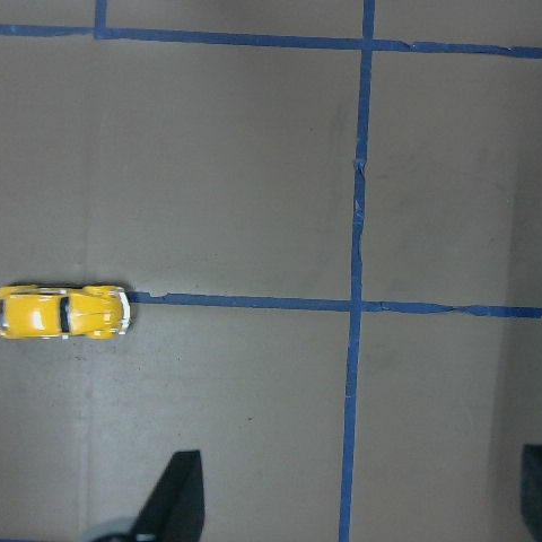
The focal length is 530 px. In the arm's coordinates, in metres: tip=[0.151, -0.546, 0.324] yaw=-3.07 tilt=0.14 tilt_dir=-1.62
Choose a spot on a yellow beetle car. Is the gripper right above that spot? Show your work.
Yellow beetle car: pixel (32, 311)
Where the gripper would land: (329, 341)
Offset right in the picture ≈ -0.258 m
Offset up in the picture ≈ 0.037 m
Picture right, in the arm's axes = (cos(yaw), sin(yaw)) = (cos(-3.07), sin(-3.07)) = (-0.997, -0.072)
Picture up, in the arm's axes = (-sin(yaw), cos(yaw)) = (0.072, -0.997)
Move = offset right * picture right + offset up * picture up = -0.258 * (-0.997, -0.072) + 0.037 * (0.072, -0.997) = (0.260, -0.018) m
Target = tip + move = (0.151, -0.546) + (0.260, -0.018) = (0.411, -0.564) m
Length of the move = sqrt(0.260^2 + (-0.018)^2) = 0.261 m
Lined up (within 0.02 m)? 0.261 >= 0.02, so no
